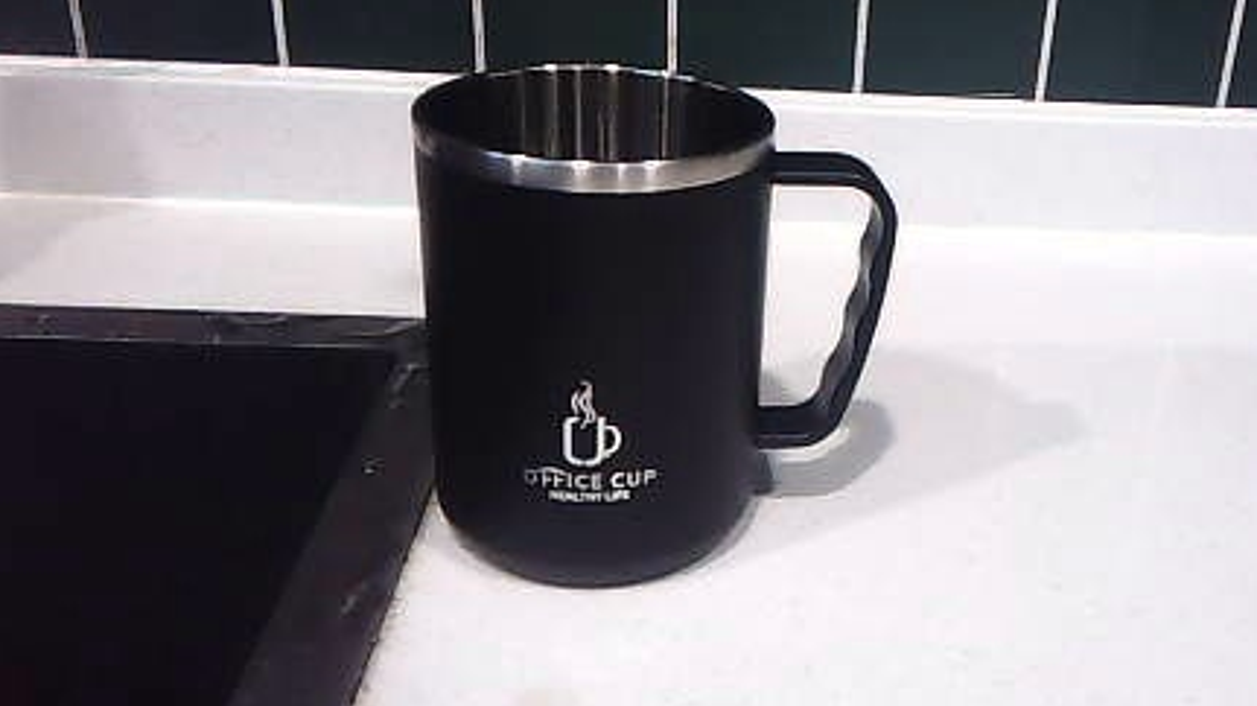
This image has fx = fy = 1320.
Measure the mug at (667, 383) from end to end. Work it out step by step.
Actual size ~ 12.6 cm
Opposite edges: (647, 71), (680, 563)
Apparent size = sqrt((680 - 647)**2 + (563 - 71)**2) = 493 px
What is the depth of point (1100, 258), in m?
0.553
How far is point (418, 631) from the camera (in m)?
0.310
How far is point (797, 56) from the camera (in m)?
0.543
